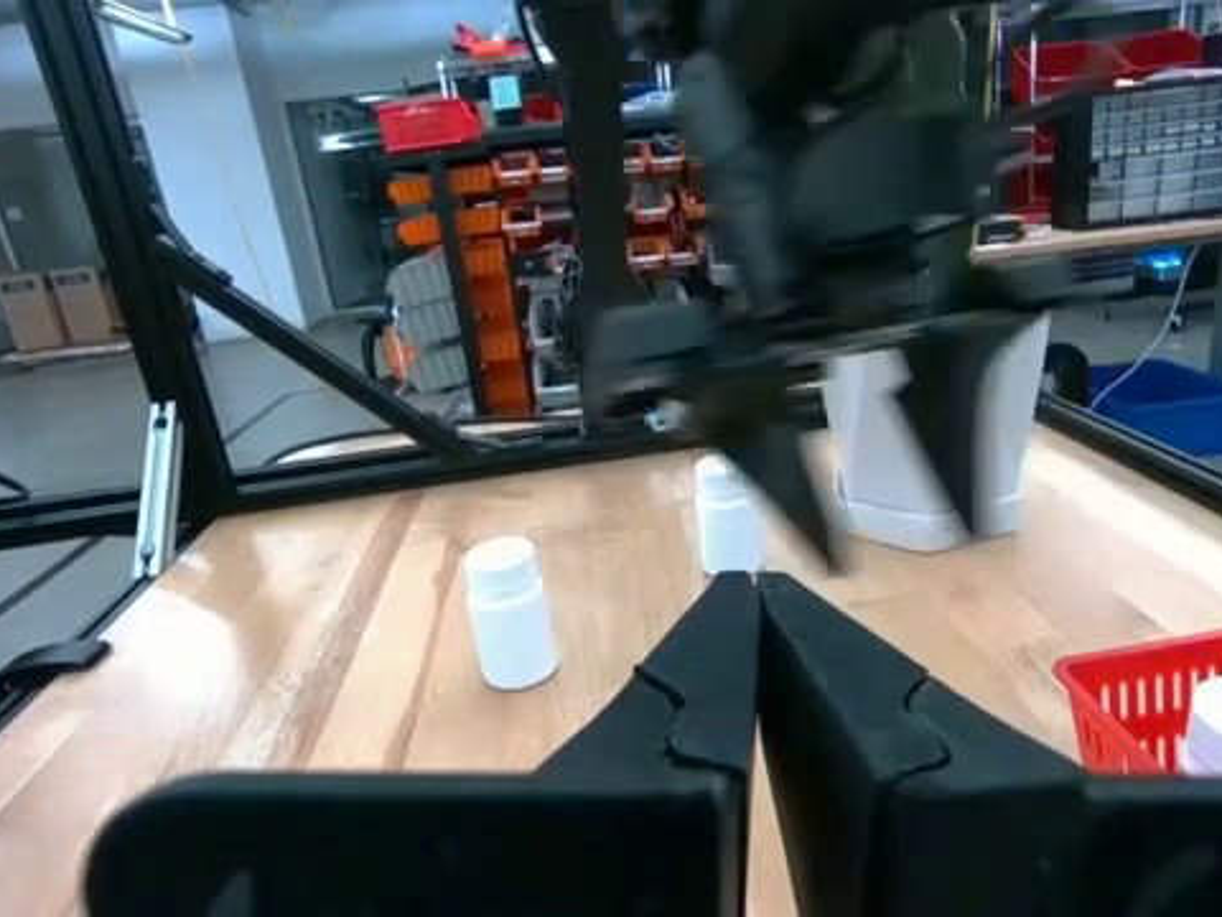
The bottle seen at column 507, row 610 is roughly 3.8 cm across.
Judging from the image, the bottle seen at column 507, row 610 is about 7.8 cm long.
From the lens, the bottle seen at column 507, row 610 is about 41.1 cm away.
